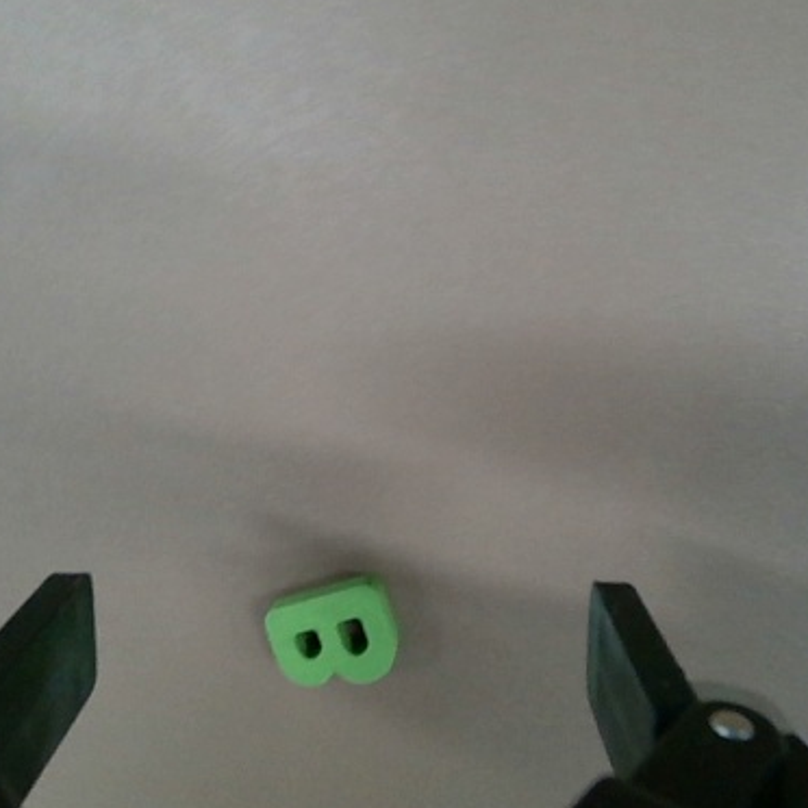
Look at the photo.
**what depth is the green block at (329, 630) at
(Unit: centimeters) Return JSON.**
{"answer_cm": 21.6}

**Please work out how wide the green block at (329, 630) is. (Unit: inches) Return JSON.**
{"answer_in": 1.3}

